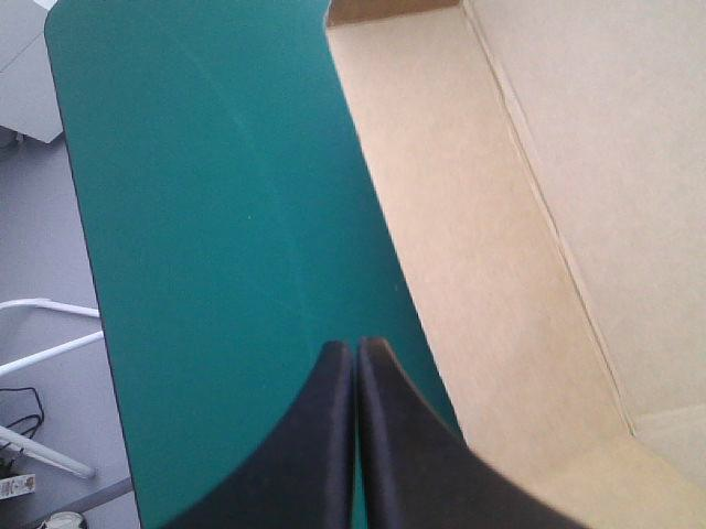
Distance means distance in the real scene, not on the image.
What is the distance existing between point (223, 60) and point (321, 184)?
168 millimetres

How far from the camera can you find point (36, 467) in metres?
1.573

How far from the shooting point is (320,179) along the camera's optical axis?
435 mm

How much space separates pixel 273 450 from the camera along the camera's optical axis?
0.250 ft

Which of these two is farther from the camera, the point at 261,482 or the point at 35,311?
the point at 35,311

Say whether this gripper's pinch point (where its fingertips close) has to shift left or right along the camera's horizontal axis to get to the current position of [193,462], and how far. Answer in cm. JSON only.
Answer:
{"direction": "left", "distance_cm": 12.3}

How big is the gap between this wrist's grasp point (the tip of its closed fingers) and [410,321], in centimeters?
26.6

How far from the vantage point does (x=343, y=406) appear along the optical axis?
8.9 cm

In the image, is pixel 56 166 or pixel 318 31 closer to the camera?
pixel 318 31

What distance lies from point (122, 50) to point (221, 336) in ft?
1.063

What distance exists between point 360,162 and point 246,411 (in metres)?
0.212

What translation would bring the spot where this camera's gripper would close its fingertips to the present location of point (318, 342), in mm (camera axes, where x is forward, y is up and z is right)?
(288, -47, -24)

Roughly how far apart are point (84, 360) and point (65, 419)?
6.70 inches

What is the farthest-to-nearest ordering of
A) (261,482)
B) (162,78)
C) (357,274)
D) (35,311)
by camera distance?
(35,311), (162,78), (357,274), (261,482)

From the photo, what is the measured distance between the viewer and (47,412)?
1.605m

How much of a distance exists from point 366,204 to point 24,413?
166.2 centimetres

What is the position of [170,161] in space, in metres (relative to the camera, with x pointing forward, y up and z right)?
(0.506, 0.070, -0.164)

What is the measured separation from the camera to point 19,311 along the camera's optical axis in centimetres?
172.9

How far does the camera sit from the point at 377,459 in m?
0.074

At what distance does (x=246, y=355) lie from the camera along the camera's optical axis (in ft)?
1.415

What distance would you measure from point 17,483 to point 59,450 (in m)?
0.125

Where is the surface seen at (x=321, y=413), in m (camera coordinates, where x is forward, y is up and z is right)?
(0.086, -0.028, -0.004)

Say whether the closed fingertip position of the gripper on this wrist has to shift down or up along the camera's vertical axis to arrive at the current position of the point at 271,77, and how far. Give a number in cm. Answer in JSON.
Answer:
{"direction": "up", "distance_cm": 17.1}

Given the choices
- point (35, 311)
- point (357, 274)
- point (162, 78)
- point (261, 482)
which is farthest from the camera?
point (35, 311)

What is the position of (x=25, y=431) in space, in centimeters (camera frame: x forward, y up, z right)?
(162.3, -57.3, -94.9)

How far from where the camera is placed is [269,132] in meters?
0.465
